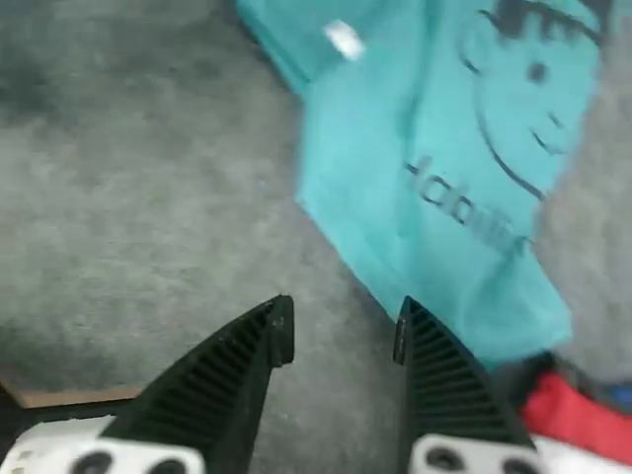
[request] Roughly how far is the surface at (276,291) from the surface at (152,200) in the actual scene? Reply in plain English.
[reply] Measured in 3D, the distance from the surface at (276,291) to the surface at (152,200) is 2.9 inches.
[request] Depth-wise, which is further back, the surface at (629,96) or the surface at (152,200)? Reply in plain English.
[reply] Given the surface at (629,96) and the surface at (152,200), the farther one from the lens is the surface at (629,96).
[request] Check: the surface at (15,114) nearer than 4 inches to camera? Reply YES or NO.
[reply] NO.
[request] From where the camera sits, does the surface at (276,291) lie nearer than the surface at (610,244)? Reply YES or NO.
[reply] YES.
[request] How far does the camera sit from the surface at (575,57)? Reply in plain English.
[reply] Seen from the camera, the surface at (575,57) lies at a depth of 9.5 inches.
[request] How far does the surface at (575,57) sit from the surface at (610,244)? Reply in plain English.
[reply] Taking depth into account, the surface at (610,244) and the surface at (575,57) are 4.2 inches apart.
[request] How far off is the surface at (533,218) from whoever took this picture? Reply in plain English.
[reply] The depth of the surface at (533,218) is 9.6 inches.
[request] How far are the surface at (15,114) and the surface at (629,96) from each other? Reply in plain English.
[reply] The 3D distance between the surface at (15,114) and the surface at (629,96) comes to 12.4 inches.
